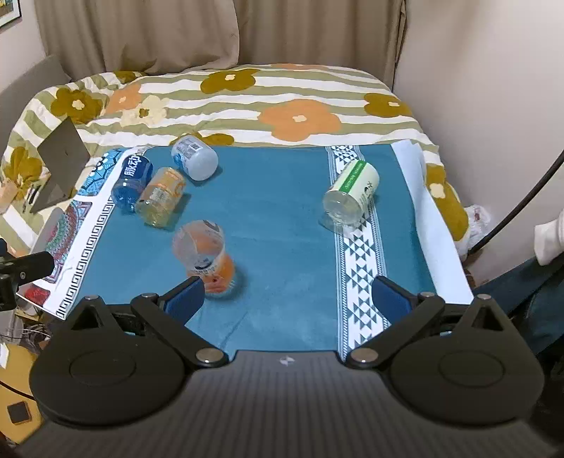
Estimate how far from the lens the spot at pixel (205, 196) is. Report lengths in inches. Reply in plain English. It's roughly 16.7 inches from the lens.
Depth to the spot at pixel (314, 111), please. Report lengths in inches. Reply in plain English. Looks like 36.1 inches.
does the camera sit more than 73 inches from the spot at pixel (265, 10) No
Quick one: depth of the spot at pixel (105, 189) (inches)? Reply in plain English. It's roughly 17.1 inches from the lens.
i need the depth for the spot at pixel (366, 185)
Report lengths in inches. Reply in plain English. Looks like 14.3 inches.
